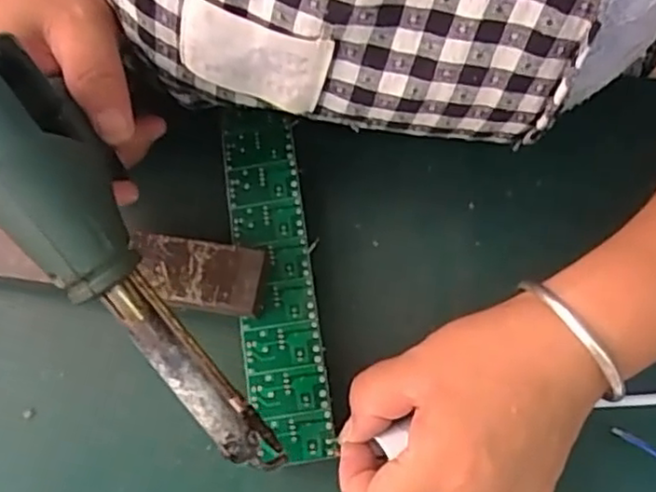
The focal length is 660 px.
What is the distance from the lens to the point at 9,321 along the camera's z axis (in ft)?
1.056

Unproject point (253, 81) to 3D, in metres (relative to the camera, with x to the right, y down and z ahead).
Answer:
(-0.029, -0.066, 0.263)

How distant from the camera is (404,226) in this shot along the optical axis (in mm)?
334

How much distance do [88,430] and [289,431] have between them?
0.094 meters

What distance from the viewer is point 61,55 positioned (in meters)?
0.259

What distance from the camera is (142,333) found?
23.5 cm

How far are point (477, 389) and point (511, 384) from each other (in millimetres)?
12

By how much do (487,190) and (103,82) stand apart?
0.191m

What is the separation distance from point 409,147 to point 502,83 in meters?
0.101

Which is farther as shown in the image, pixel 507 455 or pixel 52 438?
pixel 52 438

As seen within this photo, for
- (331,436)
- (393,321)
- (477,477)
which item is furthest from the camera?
(393,321)

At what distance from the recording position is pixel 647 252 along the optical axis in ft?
0.824

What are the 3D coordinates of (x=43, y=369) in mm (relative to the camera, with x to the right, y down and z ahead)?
(-135, 58, 315)

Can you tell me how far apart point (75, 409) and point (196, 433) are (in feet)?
0.190

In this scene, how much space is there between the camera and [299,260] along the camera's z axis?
0.314m

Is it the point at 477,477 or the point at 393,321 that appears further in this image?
the point at 393,321

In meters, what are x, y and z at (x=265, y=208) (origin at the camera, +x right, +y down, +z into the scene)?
(-0.031, -0.018, 0.322)

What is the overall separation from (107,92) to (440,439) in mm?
184

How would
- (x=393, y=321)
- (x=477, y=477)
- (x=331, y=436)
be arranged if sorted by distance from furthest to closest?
(x=393, y=321), (x=331, y=436), (x=477, y=477)

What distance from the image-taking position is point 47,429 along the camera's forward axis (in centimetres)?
30.6

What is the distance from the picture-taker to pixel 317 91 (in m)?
0.260

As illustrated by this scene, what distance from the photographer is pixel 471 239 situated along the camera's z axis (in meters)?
0.331

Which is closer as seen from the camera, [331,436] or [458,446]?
[458,446]
